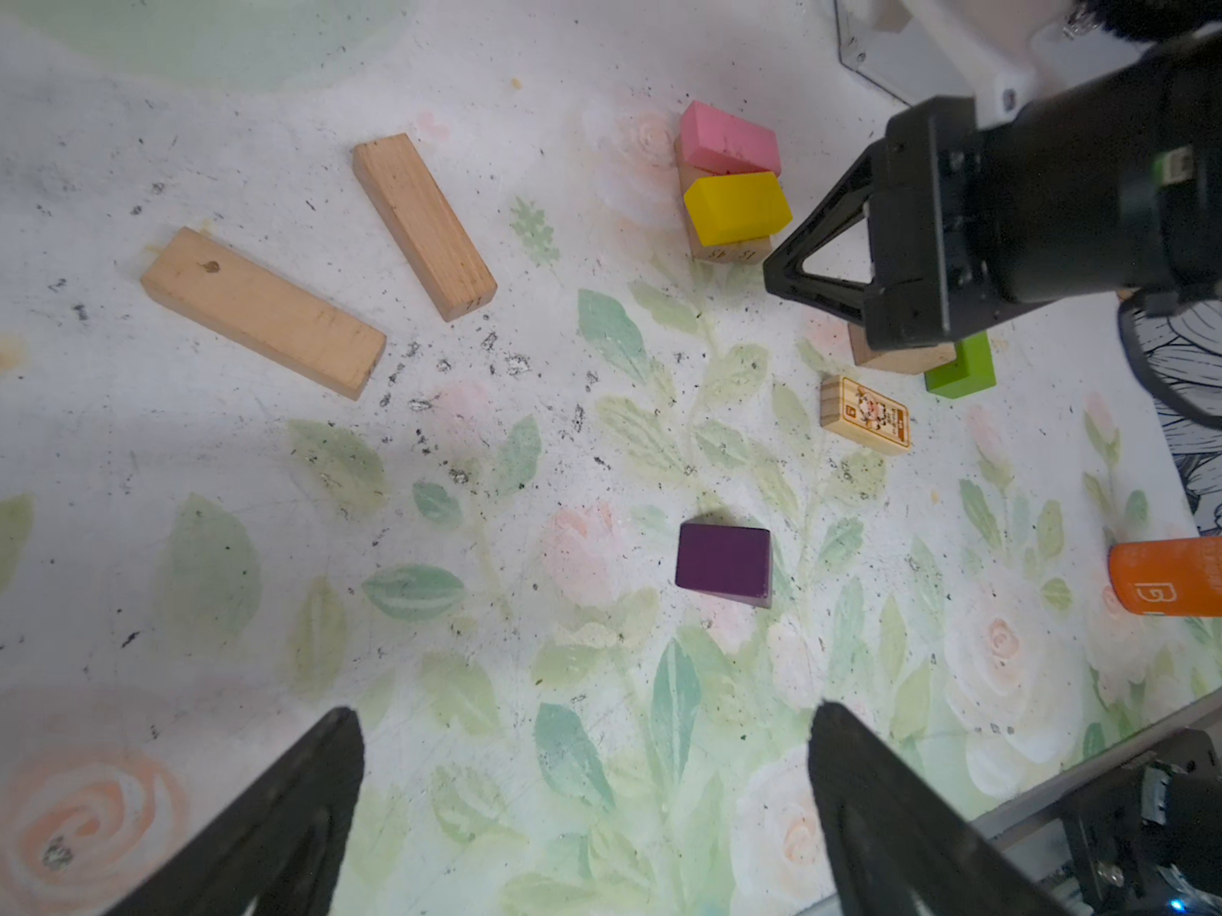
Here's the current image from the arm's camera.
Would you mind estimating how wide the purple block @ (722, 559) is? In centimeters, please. approx. 4.4 cm
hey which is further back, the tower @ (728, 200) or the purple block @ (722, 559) the tower
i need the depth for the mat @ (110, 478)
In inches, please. approx. 6.7 in
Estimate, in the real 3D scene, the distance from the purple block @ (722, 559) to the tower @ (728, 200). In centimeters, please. approx. 17.9 cm
